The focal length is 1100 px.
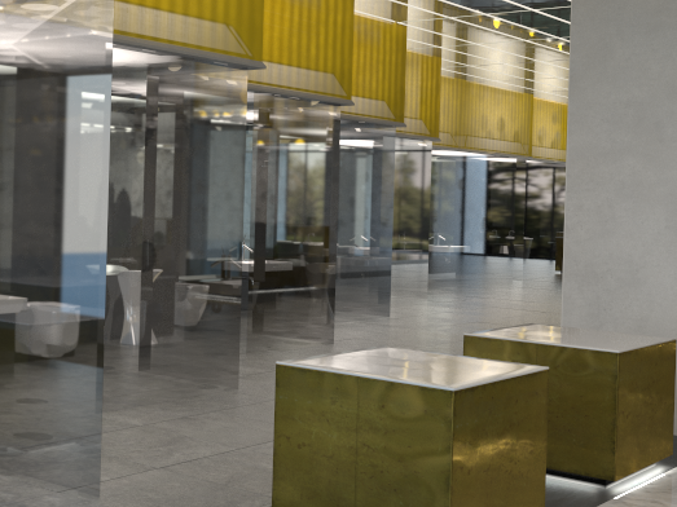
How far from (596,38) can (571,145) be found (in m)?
1.18

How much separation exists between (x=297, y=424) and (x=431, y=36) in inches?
712

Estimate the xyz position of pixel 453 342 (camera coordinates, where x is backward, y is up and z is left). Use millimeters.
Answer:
(-19817, -1468, -1800)

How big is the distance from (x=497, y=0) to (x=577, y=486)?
483 inches

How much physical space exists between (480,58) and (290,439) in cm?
2187

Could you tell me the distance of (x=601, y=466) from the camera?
9.97 metres

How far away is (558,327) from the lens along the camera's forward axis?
1150 cm

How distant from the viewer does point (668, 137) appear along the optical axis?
41.7 ft

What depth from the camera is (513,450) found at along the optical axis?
812cm

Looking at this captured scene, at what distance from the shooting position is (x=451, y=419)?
7297 millimetres

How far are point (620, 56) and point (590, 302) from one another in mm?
2656

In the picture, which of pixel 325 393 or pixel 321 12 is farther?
pixel 321 12

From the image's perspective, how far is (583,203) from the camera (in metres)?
13.2

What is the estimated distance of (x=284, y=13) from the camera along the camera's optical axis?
54.5ft

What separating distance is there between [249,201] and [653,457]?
1318 cm

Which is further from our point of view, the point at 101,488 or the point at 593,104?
the point at 593,104

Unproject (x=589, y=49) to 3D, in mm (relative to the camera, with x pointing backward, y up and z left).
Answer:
(-13085, 2235, -2622)

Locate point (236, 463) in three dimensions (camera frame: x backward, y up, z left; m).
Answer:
(-9.72, -1.81, 0.89)

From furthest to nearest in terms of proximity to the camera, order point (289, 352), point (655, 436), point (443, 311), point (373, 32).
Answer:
point (443, 311) > point (373, 32) > point (289, 352) > point (655, 436)

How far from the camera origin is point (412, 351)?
29.5 feet

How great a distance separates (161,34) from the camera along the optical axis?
38.5ft

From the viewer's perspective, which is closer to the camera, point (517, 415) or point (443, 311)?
point (517, 415)

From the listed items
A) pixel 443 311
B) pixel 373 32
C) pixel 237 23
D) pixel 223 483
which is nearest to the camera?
pixel 223 483
